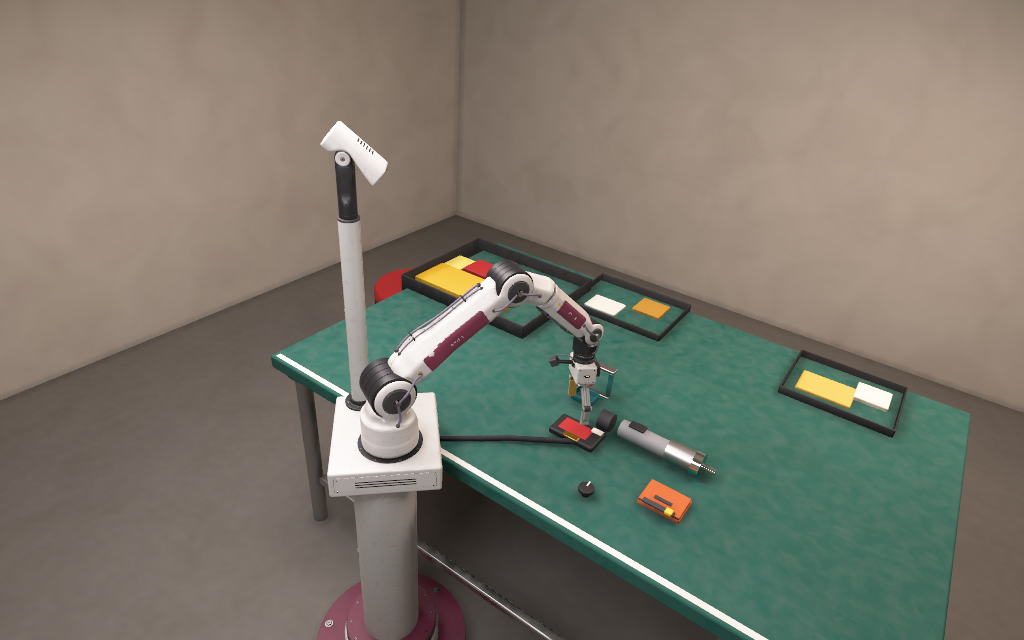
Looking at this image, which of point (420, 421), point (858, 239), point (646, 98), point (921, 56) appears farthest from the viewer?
point (646, 98)

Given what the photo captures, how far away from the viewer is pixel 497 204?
504.5 centimetres

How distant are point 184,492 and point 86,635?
0.622 metres

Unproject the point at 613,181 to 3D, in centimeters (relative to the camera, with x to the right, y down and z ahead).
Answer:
(70.5, -96.2, 435.8)

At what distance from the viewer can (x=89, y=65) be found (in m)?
2.791

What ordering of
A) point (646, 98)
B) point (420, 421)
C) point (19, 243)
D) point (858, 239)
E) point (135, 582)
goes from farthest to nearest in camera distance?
point (646, 98)
point (858, 239)
point (19, 243)
point (135, 582)
point (420, 421)

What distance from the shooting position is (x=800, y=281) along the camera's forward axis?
3872 mm

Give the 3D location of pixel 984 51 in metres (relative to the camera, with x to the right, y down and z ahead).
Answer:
(2.227, -1.265, 2.957)

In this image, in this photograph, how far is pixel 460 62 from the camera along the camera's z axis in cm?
472.4

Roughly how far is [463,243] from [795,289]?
2378 millimetres

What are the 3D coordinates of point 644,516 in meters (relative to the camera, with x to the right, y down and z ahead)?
(0.345, 0.512, 1.633)

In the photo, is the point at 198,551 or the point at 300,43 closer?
the point at 198,551

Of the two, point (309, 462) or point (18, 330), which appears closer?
point (309, 462)

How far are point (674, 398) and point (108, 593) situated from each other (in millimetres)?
2051

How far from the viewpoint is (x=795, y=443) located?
1.923m

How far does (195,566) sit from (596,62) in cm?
358.4

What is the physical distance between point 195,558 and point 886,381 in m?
2.570

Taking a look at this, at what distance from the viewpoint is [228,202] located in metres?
3.578

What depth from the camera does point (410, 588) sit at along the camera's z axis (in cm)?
186.7

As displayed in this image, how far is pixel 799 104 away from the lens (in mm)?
3499

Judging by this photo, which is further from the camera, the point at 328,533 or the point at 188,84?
the point at 188,84

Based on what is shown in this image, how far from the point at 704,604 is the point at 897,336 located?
293.9 cm

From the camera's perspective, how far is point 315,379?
6.679ft
